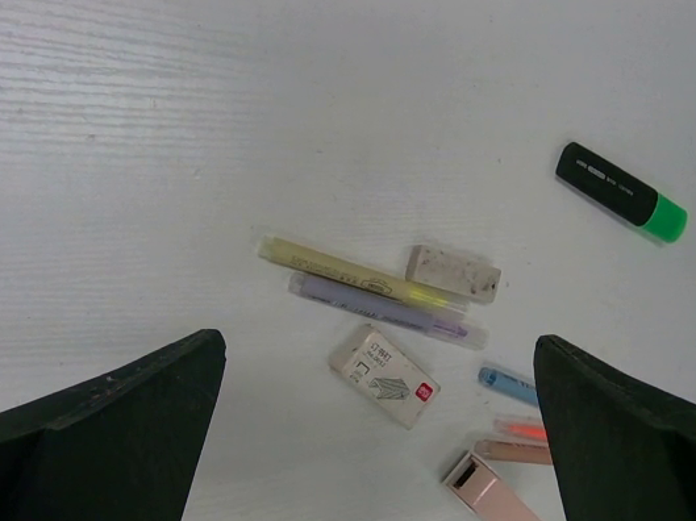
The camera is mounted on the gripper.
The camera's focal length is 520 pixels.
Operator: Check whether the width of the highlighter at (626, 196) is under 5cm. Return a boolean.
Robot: true
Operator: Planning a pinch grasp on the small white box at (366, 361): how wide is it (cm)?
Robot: 2.8cm
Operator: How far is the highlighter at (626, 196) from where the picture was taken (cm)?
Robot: 32.7cm
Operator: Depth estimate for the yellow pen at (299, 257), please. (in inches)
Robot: 10.0in
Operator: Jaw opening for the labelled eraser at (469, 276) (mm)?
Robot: 21mm
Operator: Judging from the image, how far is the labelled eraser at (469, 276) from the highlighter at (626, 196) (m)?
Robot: 0.124m
